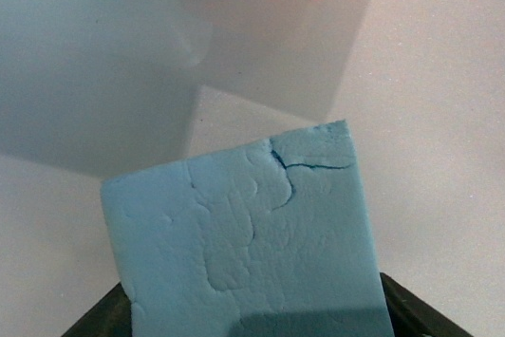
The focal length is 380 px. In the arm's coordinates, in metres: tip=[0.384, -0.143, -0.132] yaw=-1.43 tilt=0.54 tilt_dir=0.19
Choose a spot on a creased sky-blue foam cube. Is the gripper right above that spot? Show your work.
Creased sky-blue foam cube: at (249, 256)
Going straight down, the gripper lands at: (252, 284)
Offset right in the picture ≈ -0.003 m
Offset up in the picture ≈ 0.009 m
Picture right, in the arm's axes = (cos(yaw), sin(yaw)) = (cos(-1.43), sin(-1.43)) = (0.140, -0.990)
Picture up, in the arm's axes = (-sin(yaw), cos(yaw)) = (0.990, 0.140)
Move = offset right × picture right + offset up × picture up = -0.003 × (0.140, -0.990) + 0.009 × (0.990, 0.140) = (0.008, 0.004) m
New position = tip + move = (0.384, -0.143) + (0.008, 0.004) = (0.392, -0.139) m
Length of the move = √(0.008² + 0.004²) = 0.009 m
Lined up (within 0.02 m)? 0.009 < 0.02, so yes
